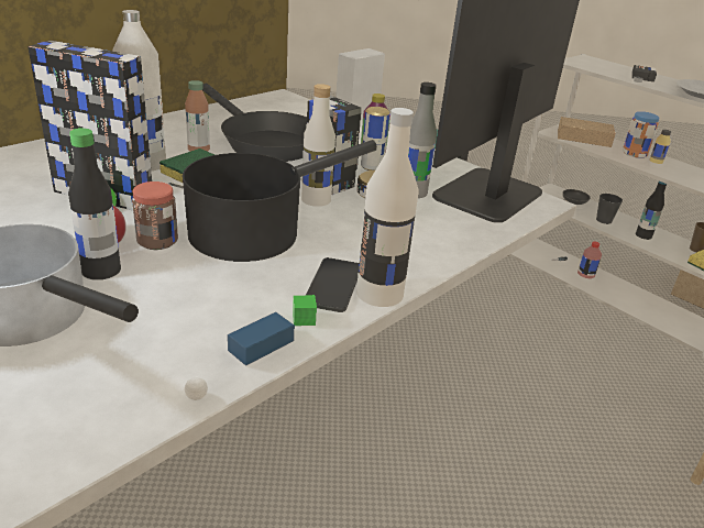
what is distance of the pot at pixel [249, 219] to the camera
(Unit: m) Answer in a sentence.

The camera is 1.05 meters from the pot at pixel [249, 219].

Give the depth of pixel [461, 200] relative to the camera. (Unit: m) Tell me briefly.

About 1.34 meters.

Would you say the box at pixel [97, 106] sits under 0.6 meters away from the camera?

No.

